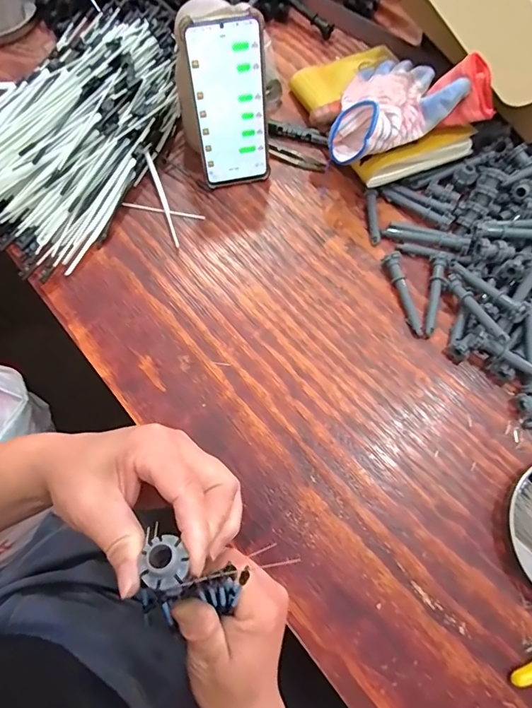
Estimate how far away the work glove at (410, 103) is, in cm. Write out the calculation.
Edge pixels: (313, 123), (489, 66)
Actual size parallel to the image plane ≈ 20.2 cm
Size in the image = √((489 − 313)² + (123 − 66)²) = 185 px
Focal length ≈ 440 px
Depth = focal length × actual size / size in the image = 440 × 20.2 / 185 = 48.0 cm
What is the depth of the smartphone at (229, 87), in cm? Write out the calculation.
Edge pixels: (218, 14), (246, 182)
Actual size parallel to the image plane ≈ 18.0 cm
Size in the image = √((246 − 218)² + (182 − 14)²) = 170 px
Depth = focal length × actual size / size in the image = 440 × 18.0 / 170 = 46.6 cm
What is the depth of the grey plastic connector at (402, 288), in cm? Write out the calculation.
Edge pixels: (392, 252), (418, 337)
Actual size parallel to the image plane ≈ 9.5 cm
Size in the image = √((418 − 392)² + (337 − 252)²) = 89 px
Depth = focal length × actual size / size in the image = 440 × 9.5 / 89 = 47.0 cm
